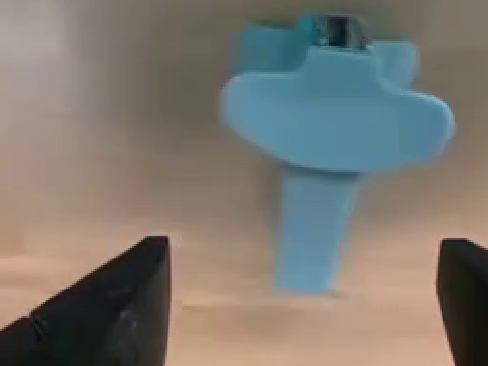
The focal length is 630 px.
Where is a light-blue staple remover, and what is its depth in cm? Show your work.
Location: (332, 132)
Opposite edges: (279, 162), (448, 106)
Size in the image = sqrt((448 - 279)^2 + (162 - 106)^2) = 178 px
Real size ≈ 2.9 cm
Distance from the camera = focal length * real size / size in the image = 630 * 2.9 / 178 = 10.3 cm
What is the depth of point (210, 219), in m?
0.143
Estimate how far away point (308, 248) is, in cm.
12.1
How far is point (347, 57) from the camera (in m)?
0.101
